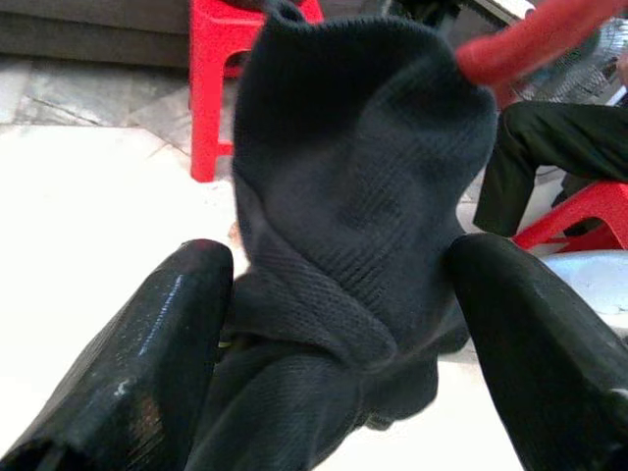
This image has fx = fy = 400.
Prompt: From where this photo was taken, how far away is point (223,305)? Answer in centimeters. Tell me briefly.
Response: About 8.1cm.

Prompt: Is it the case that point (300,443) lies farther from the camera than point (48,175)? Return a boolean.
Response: false

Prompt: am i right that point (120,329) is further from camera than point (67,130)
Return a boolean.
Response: false

